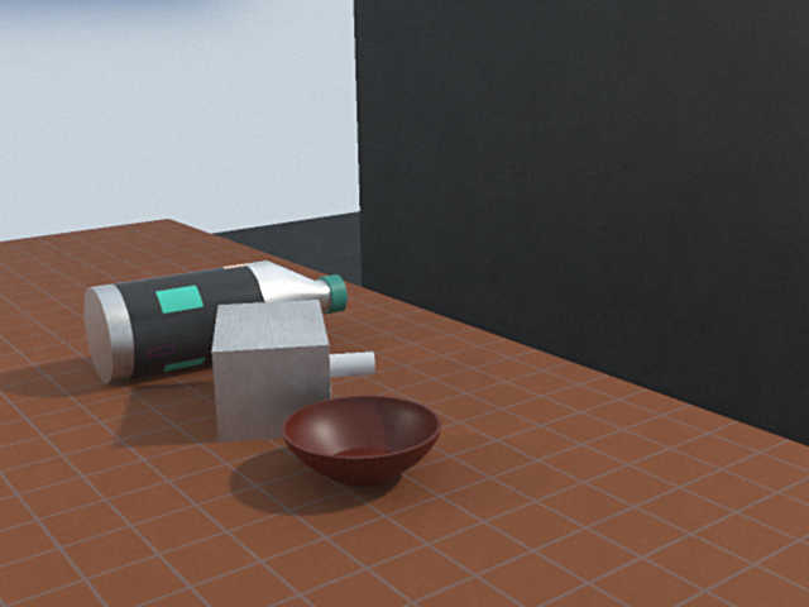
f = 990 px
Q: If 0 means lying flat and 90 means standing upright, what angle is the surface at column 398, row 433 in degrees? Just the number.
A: 44
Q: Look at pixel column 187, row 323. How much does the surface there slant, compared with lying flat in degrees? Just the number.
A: 77
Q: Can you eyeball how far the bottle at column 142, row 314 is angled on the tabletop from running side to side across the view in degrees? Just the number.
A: 32
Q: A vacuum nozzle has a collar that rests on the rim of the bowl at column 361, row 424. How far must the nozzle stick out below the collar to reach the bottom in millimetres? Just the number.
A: 24
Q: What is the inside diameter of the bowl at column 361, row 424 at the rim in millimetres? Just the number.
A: 85
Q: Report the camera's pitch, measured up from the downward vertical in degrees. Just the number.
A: 74
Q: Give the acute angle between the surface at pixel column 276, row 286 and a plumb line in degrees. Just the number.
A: 40
